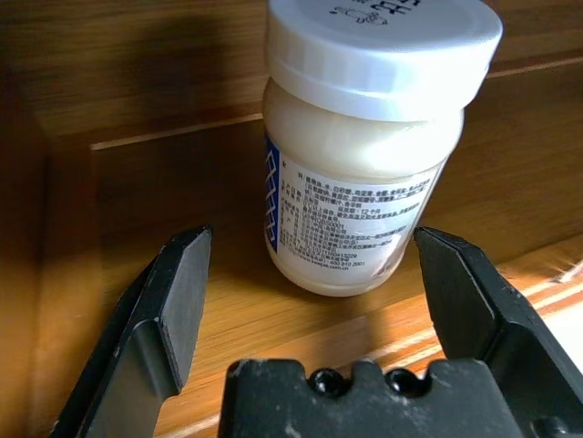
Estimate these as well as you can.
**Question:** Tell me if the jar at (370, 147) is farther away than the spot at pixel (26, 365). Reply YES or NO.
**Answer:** NO

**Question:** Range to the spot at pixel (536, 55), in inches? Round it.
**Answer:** 10in

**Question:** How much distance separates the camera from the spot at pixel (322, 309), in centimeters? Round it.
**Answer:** 13cm

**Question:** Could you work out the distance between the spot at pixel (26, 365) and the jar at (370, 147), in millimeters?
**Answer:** 117mm

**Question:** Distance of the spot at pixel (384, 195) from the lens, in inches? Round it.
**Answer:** 4in

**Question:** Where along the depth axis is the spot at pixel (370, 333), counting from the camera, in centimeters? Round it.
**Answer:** 12cm

